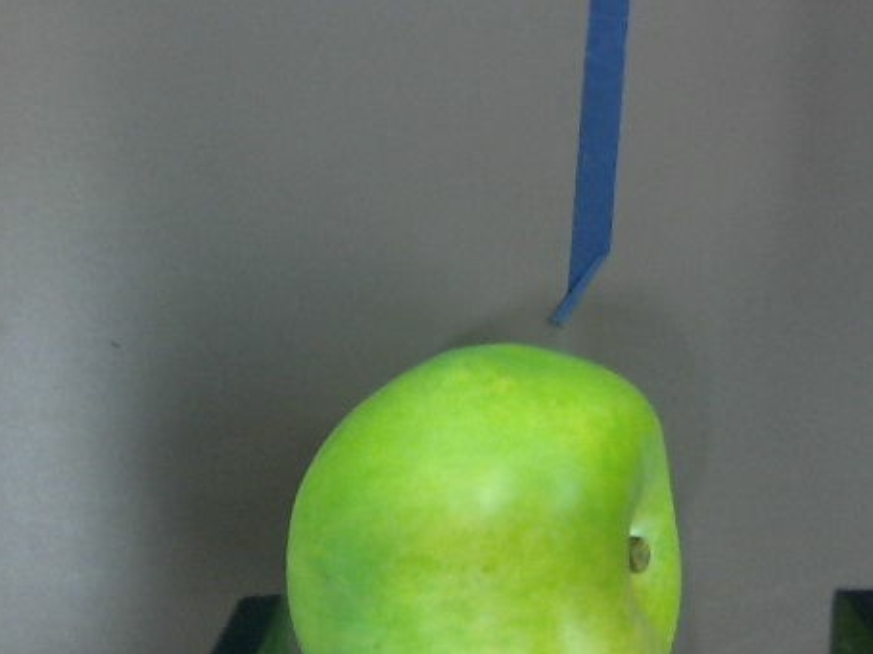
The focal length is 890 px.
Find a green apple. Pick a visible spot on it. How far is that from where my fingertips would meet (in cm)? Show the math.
Where the fingertips would meet: pixel (553, 612), depth ≈ 16.0 cm
Green apple: pixel (486, 547), depth ≈ 15.7 cm
Forward = object depth − fingertip depth = 15.7 − 16.0 = -0.3 cm
Right of the fingertips ≈ -1.2 cm
Down from the fingertips ≈ -1.3 cm
Straight-line distance = √(forward² + right² + down²) = √((-0.3)² + (-1.2)² + (-1.3)²) = 1.8 cm
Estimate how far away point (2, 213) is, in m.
0.213
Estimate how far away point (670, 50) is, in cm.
21.6
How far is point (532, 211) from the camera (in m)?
0.218
